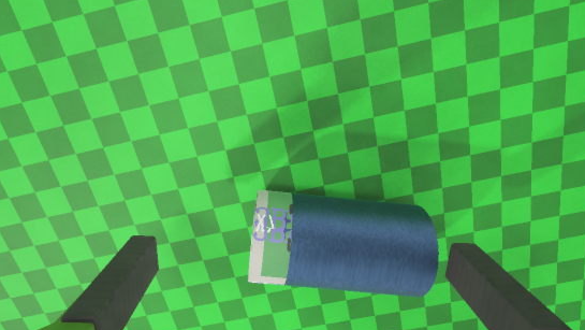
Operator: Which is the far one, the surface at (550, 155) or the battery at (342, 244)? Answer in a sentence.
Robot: In terms of distance to the camera, between the surface at (550, 155) and the battery at (342, 244) the larger belongs to the surface at (550, 155).
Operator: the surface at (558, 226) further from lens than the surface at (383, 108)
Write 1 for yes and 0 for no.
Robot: 1
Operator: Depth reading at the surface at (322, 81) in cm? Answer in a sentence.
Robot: Seen from the camera, the surface at (322, 81) lies at a depth of 11.5 centimeters.
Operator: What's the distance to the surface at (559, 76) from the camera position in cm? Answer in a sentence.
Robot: The surface at (559, 76) has a depth from the camera of 11.9 centimeters.
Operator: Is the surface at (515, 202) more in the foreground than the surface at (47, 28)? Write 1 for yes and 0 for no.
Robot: 0
